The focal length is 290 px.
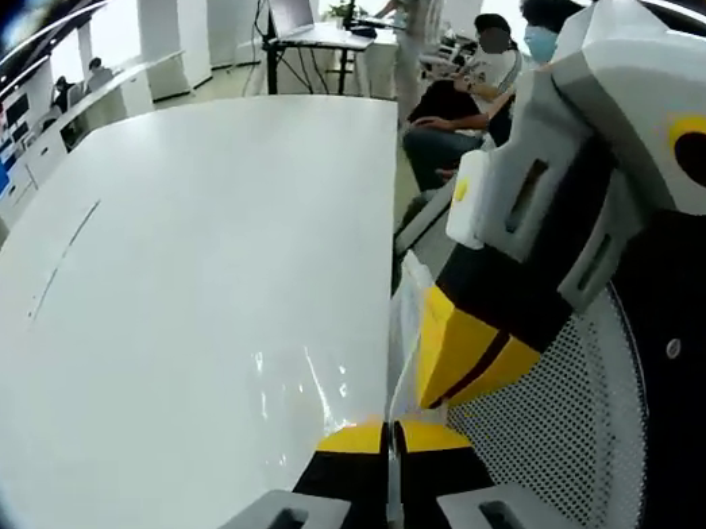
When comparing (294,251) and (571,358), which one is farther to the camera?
(294,251)

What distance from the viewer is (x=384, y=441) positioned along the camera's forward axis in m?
0.083

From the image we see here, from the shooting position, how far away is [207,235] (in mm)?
342

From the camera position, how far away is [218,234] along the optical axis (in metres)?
0.344

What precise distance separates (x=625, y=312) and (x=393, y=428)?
157 millimetres

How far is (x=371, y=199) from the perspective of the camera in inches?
15.46

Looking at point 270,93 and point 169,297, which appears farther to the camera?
point 270,93

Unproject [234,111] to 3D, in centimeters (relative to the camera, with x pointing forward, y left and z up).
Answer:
(60.4, 30.7, 38.7)

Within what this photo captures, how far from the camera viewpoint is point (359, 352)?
25.7 centimetres

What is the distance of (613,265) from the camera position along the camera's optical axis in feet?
0.265

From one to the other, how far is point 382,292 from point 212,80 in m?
4.687

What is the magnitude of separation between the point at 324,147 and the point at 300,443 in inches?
17.58

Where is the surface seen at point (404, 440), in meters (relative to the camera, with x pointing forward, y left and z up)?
(0.083, -0.016, -0.060)

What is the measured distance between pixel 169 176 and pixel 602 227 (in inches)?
22.88

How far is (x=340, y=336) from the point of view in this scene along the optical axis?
267mm

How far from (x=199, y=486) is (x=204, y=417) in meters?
0.068

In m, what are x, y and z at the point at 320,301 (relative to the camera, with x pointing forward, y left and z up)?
(0.290, 0.033, -0.037)

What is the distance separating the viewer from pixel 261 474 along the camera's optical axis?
7.23 inches

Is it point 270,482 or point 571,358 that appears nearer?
point 571,358

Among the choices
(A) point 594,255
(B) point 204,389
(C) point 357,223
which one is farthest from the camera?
(C) point 357,223

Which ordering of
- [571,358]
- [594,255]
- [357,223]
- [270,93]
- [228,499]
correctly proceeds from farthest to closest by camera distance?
1. [270,93]
2. [357,223]
3. [228,499]
4. [571,358]
5. [594,255]

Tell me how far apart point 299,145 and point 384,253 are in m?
0.287

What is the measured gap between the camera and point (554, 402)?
143mm
